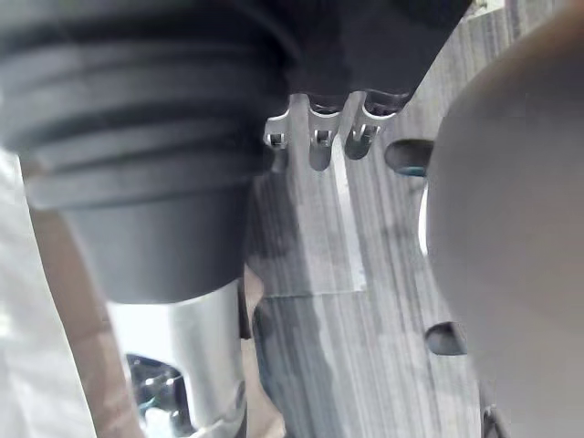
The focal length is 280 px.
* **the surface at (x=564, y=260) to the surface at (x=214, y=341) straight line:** 10.8 centimetres
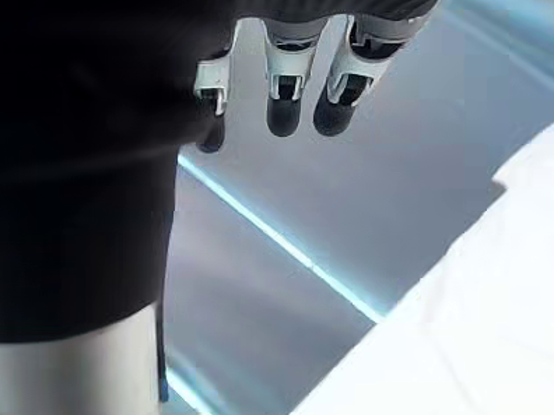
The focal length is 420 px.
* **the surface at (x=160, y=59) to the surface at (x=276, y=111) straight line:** 15.1 centimetres
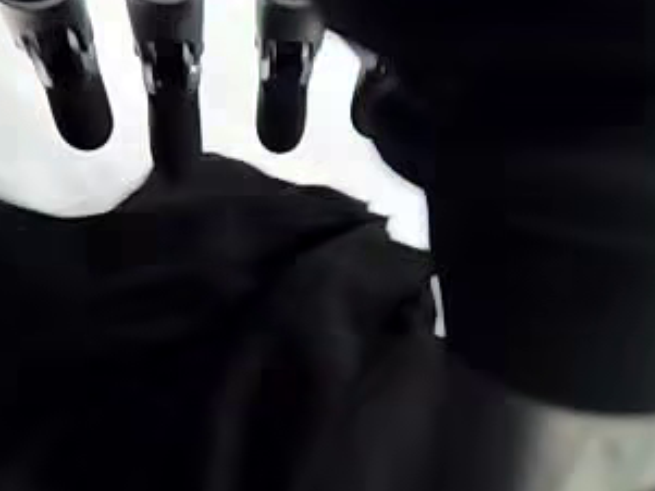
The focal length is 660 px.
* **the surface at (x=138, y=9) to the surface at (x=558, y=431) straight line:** 10.0 centimetres
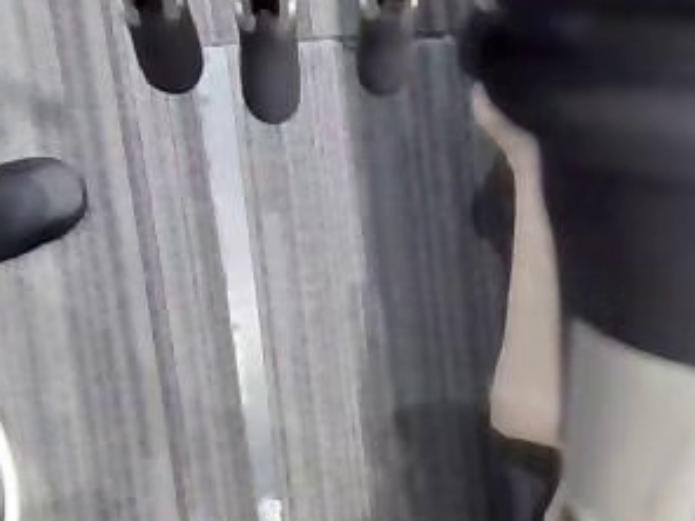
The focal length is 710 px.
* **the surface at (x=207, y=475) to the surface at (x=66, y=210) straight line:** 25.0 centimetres
